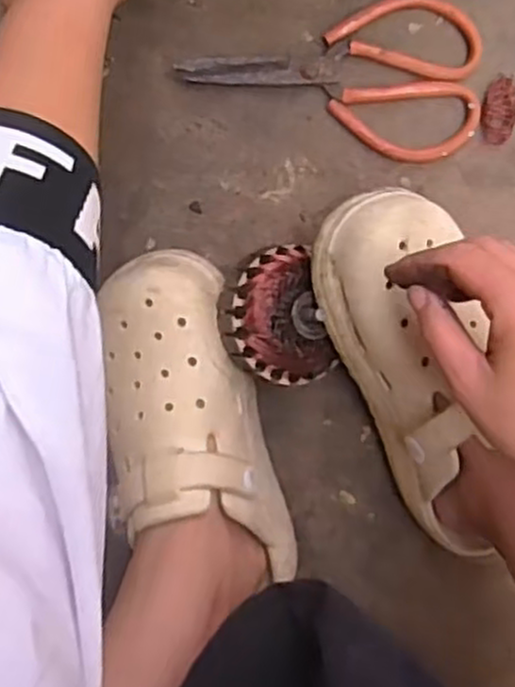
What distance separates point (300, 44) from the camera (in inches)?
19.17

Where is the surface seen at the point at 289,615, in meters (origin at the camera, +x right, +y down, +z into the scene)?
(0.017, 0.135, 0.400)

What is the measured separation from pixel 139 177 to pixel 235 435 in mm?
187

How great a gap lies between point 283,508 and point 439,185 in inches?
9.79

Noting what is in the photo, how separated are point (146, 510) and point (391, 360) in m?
0.167

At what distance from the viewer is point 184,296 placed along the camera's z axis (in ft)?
1.550

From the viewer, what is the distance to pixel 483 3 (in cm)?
47.4

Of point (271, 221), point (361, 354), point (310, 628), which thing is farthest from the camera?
point (271, 221)

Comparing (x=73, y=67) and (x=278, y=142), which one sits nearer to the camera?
(x=73, y=67)

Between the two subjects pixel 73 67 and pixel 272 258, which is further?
pixel 272 258

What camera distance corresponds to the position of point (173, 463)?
1.520 feet

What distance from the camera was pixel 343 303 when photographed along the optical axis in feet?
1.476

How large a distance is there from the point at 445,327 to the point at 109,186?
0.886ft

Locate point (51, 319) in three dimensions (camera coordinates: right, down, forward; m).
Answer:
(-0.063, -0.008, 0.237)

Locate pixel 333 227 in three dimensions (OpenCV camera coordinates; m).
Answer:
(0.045, -0.069, 0.438)

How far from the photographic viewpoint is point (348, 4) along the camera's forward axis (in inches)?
18.82

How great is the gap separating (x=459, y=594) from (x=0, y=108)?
0.470 m

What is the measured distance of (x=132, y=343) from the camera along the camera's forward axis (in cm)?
47.9

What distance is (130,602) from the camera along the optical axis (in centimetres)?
43.6

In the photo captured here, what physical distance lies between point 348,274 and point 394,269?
0.159 ft

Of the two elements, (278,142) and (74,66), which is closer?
(74,66)

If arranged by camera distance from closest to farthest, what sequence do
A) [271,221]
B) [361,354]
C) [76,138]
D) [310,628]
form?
[76,138] → [310,628] → [361,354] → [271,221]

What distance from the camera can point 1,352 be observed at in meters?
0.224
